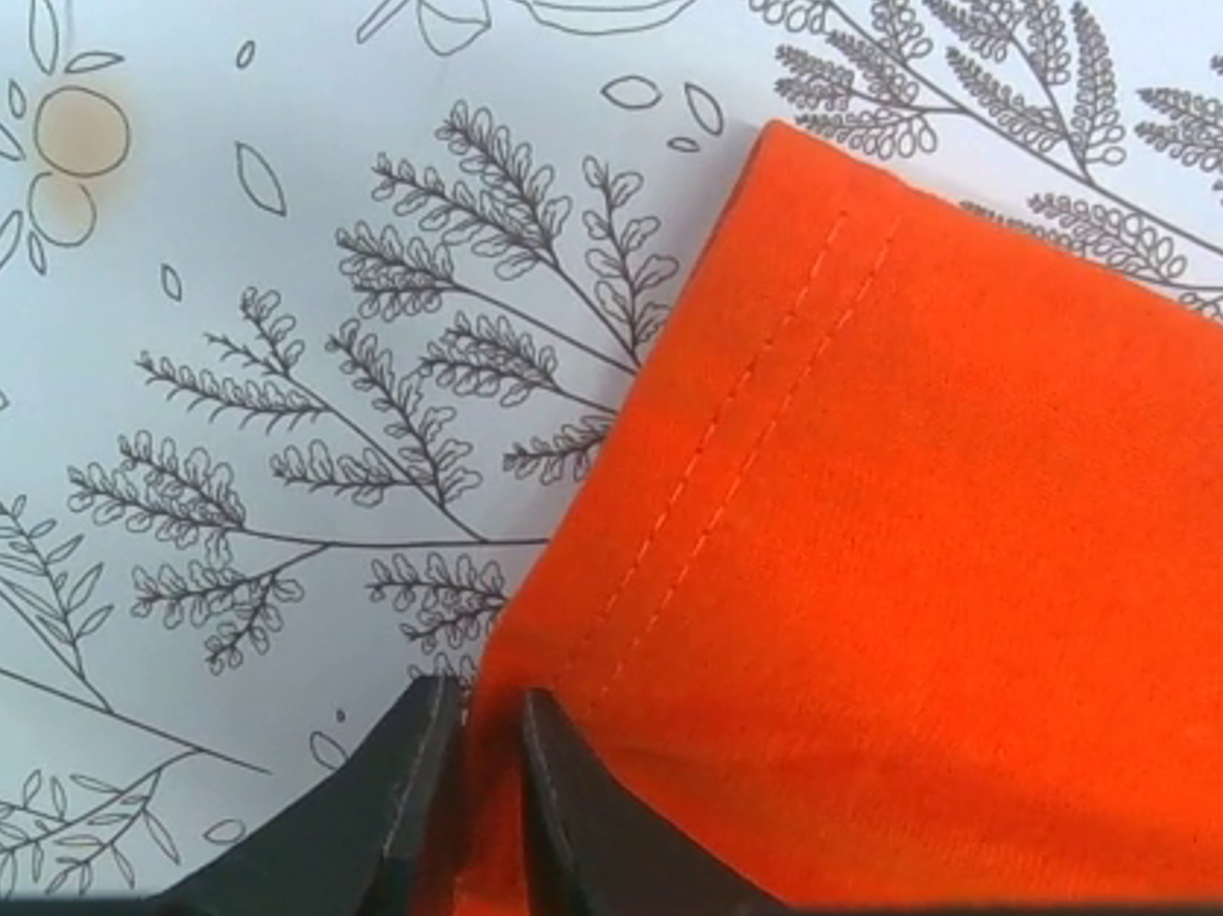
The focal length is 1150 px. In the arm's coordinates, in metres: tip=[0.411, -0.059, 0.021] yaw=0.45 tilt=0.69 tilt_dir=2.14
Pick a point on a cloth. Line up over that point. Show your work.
Cloth: pixel (966, 577)
Going straight down, the gripper lands at: (481, 711)
Error right in the image ≈ 0.060 m
Error up in the image ≈ 0.019 m
Image right, in the arm's axes = (cos(yaw), sin(yaw)) = (cos(0.45), sin(0.45)) = (0.900, 0.435)
Image up, in the arm's axes = (-sin(yaw), cos(yaw)) = (-0.435, 0.900)
Move = error right * image right + error up * image up = 0.060 * (0.900, 0.435) + 0.019 * (-0.435, 0.900) = (0.046, 0.043) m
Target = tip + move = (0.411, -0.059) + (0.046, 0.043) = (0.457, -0.016) m
Length of the move = sqrt(0.046^2 + 0.043^2) = 0.063 m
Already lined up (within 0.02 m)? 0.063 >= 0.02, so no
